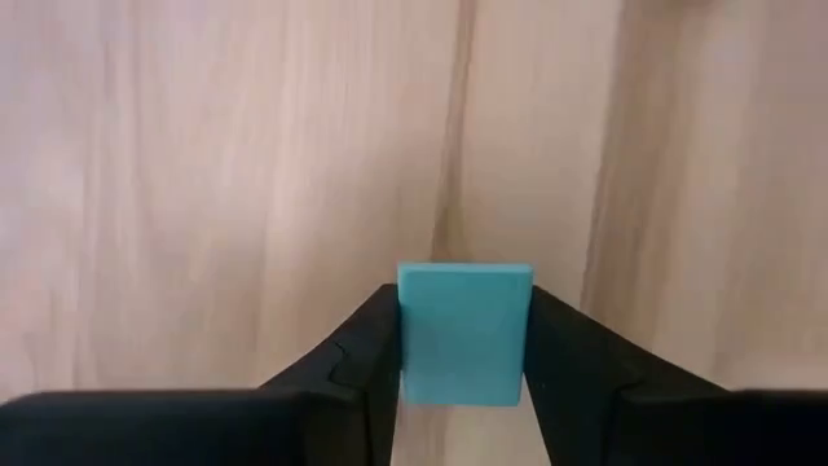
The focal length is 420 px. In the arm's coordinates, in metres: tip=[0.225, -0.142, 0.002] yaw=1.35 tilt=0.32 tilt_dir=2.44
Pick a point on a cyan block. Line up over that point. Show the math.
Cyan block: at (465, 332)
Going straight down, the gripper lands at: (456, 310)
Error right in the picture ≈ -0.002 m
Error up in the picture ≈ -0.001 m
Picture right, in the arm's axes = (cos(yaw), sin(yaw)) = (cos(1.35), sin(1.35)) = (0.219, 0.976)
Picture up, in the arm's axes = (-sin(yaw), cos(yaw)) = (-0.976, 0.219)
Move = error right × picture right + error up × picture up = -0.002 × (0.219, 0.976) + (-0.001) × (-0.976, 0.219) = (0.001, -0.002) m
Target = tip + move = (0.225, -0.142) + (0.001, -0.002) = (0.226, -0.144) m
Distance to move = √(0.001² + (-0.002)²) = 0.002 m
Lined up before the move (within 0.02 m)? 0.002 < 0.02, so yes
